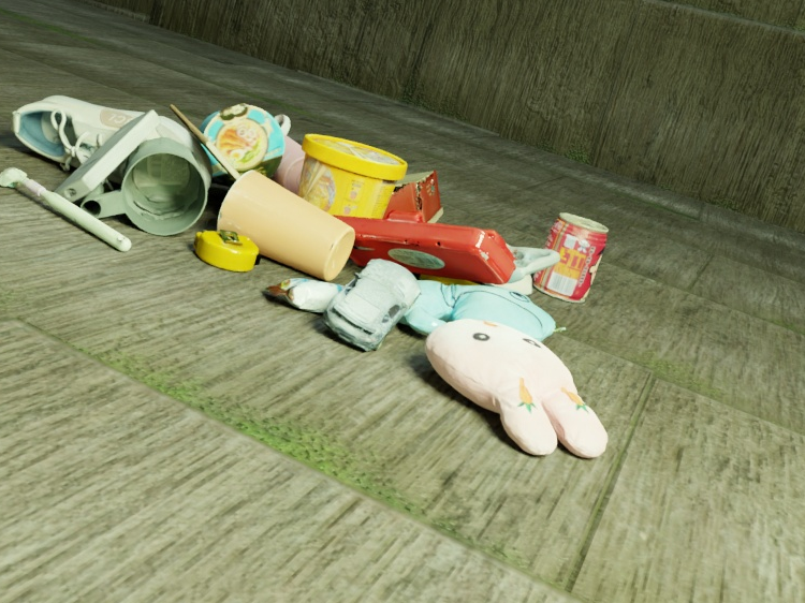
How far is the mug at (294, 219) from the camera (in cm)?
98.5
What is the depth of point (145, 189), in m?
0.955
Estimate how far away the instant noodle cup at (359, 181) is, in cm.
110.0
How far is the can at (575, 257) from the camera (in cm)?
118.1
